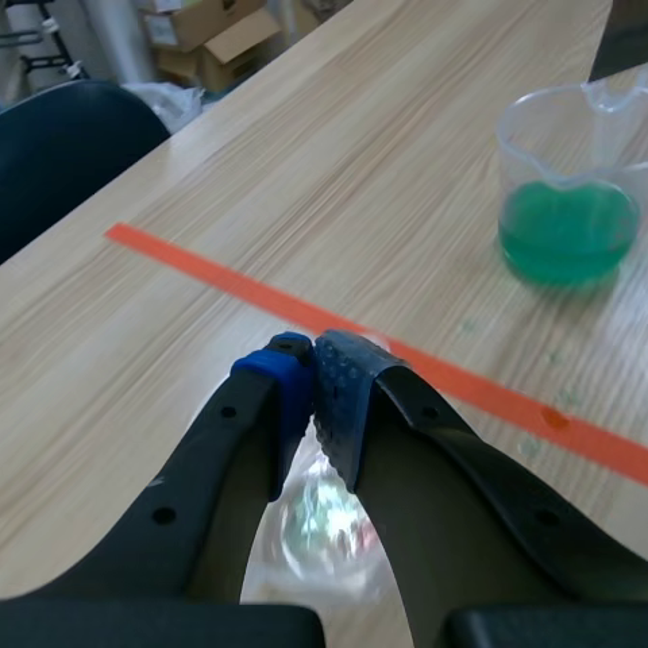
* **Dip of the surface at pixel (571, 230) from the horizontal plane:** 89°
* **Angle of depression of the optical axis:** 48°
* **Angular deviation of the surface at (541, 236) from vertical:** 2°
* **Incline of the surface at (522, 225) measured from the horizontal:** 89°
